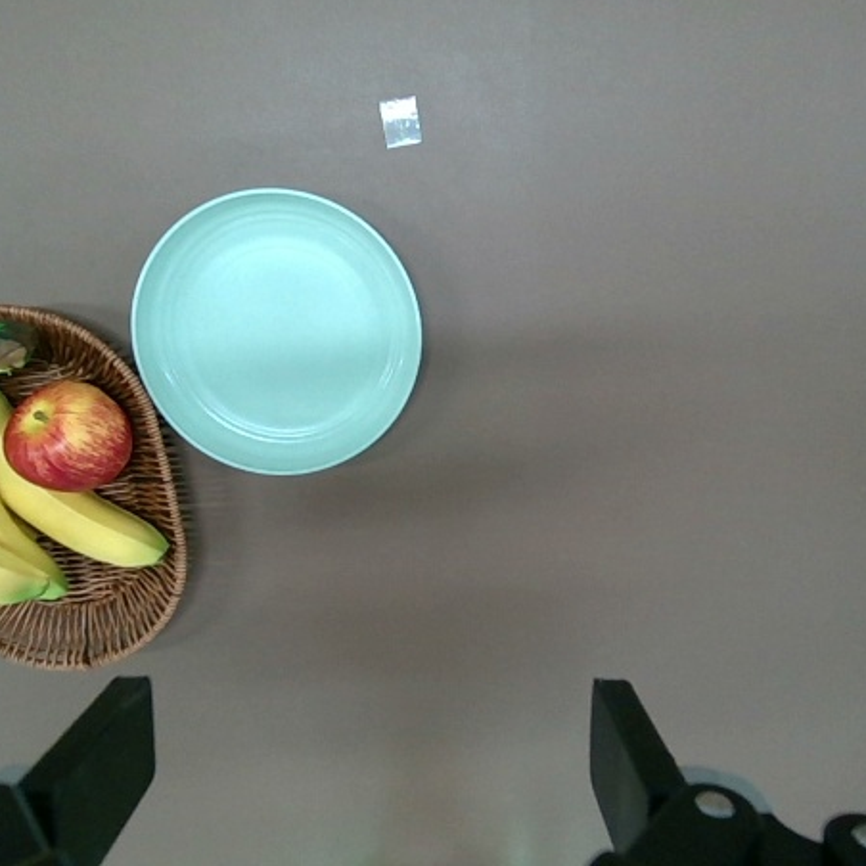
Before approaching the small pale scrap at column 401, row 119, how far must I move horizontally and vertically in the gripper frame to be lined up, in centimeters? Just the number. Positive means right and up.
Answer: [-0.4, 22.9]
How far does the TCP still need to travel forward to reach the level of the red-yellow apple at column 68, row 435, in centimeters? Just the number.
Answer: 32.1
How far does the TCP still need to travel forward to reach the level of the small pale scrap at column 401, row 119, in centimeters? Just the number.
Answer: 35.1
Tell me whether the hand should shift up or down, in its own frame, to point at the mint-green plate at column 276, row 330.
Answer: up
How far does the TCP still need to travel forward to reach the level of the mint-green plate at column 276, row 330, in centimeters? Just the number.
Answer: 37.2
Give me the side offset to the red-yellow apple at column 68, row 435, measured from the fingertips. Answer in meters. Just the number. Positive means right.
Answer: -0.221
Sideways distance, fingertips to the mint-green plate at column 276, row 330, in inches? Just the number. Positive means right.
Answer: -3.7
